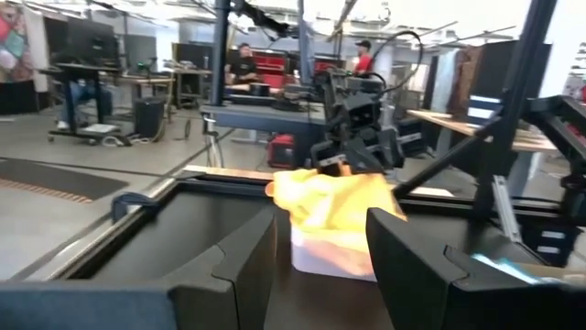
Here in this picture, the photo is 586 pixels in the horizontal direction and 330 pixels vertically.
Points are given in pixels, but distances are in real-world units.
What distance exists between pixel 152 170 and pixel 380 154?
3.241 meters

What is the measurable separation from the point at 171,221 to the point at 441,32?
4969 mm

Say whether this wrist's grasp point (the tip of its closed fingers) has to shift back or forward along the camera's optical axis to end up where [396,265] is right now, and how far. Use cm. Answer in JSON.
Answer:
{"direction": "back", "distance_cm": 3.0}

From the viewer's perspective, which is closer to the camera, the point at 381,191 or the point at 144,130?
the point at 381,191

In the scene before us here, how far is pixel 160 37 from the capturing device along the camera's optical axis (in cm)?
507.0

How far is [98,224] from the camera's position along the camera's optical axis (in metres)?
2.113

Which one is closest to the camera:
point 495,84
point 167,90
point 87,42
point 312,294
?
point 312,294

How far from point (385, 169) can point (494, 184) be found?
402 millimetres

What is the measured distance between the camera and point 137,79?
179.94 inches

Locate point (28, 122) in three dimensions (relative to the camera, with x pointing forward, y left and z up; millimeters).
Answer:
(4503, 4095, 697)

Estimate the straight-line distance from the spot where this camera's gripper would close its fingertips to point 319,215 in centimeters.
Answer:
31.3

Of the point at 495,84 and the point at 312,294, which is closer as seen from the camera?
the point at 312,294

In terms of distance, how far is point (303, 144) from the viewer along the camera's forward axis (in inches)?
40.72

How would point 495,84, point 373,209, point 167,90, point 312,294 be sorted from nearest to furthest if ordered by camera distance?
point 373,209 < point 312,294 < point 495,84 < point 167,90

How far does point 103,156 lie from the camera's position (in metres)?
3.498

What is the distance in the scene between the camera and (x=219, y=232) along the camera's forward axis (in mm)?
532

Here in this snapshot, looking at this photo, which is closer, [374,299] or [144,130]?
[374,299]

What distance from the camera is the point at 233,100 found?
120.0cm

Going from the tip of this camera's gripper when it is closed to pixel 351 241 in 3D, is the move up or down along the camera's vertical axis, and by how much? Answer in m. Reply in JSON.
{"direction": "down", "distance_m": 0.077}

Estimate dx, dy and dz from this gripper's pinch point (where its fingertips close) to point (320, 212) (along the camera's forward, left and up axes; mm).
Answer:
(310, -24, -43)

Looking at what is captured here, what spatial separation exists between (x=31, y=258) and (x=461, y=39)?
17.477 ft

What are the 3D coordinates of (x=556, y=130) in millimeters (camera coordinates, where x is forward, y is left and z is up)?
(729, -647, 92)

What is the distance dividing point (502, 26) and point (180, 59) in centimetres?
502.1

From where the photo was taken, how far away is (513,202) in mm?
792

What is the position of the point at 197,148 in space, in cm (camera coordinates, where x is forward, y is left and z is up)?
(420.0, 139.3, 28.0)

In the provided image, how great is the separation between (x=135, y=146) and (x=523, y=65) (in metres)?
4.314

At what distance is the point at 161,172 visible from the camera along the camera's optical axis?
3196 mm
